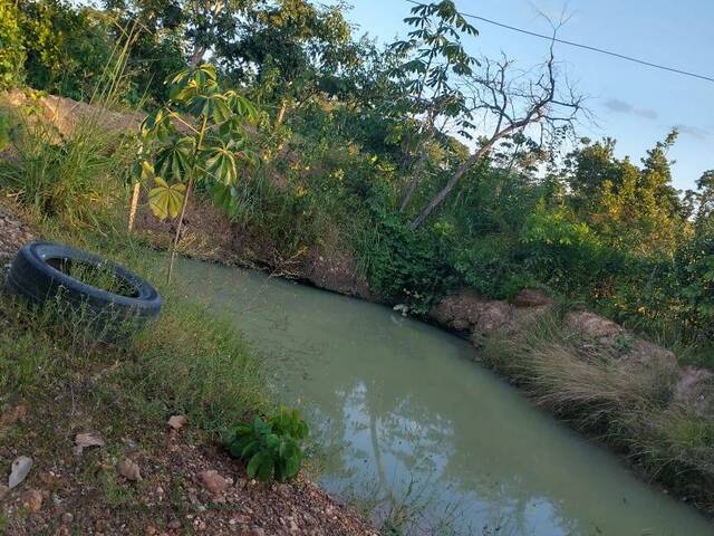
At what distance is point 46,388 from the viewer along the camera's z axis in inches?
125

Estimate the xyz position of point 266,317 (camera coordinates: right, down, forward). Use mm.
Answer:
(-960, 524, 7285)

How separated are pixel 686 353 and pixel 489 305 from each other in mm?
2921

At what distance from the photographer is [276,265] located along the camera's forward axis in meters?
9.67

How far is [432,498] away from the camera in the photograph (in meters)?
4.41

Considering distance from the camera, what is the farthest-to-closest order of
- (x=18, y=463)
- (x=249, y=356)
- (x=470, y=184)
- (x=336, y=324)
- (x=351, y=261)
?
(x=470, y=184), (x=351, y=261), (x=336, y=324), (x=249, y=356), (x=18, y=463)

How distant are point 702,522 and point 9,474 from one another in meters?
4.91

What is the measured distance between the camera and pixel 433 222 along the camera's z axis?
11805mm

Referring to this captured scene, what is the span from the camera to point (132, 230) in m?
6.06

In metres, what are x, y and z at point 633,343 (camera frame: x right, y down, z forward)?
(3.09, 0.84, 7.72)

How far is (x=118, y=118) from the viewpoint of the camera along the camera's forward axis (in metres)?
7.12

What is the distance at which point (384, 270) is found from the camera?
10.6 m

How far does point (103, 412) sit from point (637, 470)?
15.6 ft

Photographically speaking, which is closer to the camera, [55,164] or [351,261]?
[55,164]

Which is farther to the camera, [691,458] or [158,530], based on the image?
[691,458]

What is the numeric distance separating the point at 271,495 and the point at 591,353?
5310mm

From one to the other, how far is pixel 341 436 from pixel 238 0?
10705 millimetres

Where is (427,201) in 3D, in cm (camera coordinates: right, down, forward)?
(126, -118, 1227)

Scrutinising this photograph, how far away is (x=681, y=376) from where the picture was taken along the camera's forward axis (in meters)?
6.86

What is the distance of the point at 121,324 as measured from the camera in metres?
3.70

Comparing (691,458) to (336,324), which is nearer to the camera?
(691,458)

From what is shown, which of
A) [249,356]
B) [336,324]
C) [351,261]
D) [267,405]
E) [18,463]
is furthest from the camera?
[351,261]

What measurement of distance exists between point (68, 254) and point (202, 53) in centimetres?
1060
